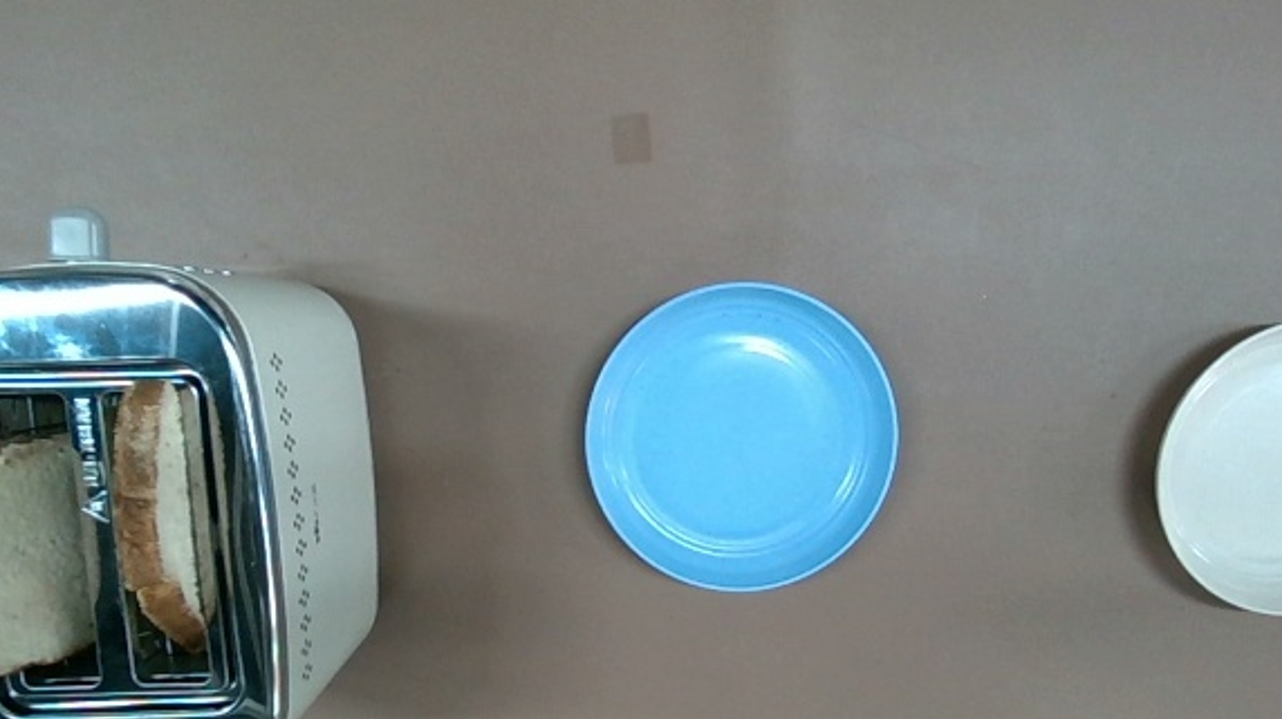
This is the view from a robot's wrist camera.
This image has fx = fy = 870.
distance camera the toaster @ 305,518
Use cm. 43.8 centimetres
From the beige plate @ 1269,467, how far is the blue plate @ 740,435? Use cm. 34.8 centimetres
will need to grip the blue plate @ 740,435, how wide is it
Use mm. 199 millimetres
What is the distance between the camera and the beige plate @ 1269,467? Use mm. 564 millimetres
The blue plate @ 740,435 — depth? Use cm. 56.7 centimetres
